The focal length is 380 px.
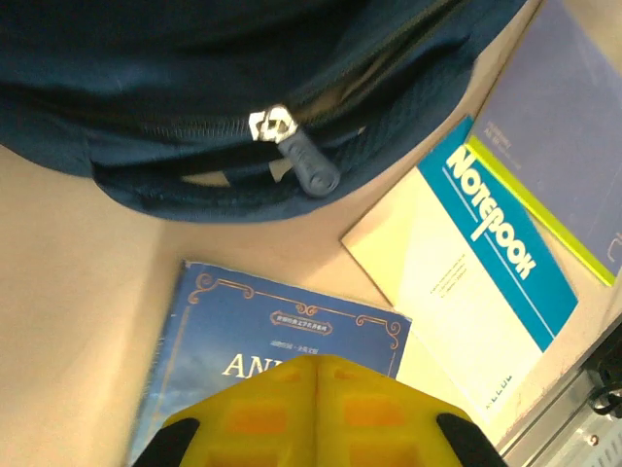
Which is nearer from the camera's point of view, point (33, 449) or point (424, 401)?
point (424, 401)

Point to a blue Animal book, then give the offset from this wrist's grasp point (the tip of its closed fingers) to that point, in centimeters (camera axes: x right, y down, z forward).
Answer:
[263, 322], offset (-2.9, 1.7, 12.9)

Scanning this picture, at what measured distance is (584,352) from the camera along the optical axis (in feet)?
1.127

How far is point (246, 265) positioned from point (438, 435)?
0.590 feet

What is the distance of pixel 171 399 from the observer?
0.691ft

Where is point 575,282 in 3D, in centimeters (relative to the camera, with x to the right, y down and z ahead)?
(23.3, 4.4, 33.3)

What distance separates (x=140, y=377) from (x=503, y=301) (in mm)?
265

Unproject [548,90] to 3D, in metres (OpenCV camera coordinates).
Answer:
(0.191, -0.115, 0.305)

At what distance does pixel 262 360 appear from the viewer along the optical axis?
22.4 cm

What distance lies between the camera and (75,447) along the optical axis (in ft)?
0.656

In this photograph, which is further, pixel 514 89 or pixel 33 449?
pixel 514 89

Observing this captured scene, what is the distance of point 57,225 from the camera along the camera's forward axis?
0.191 m

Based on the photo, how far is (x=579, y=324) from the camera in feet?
1.113

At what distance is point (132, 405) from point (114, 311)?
54 millimetres

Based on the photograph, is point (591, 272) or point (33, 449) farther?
point (591, 272)

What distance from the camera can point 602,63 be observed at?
0.326m

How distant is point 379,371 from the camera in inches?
9.61

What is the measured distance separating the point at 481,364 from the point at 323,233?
171 millimetres
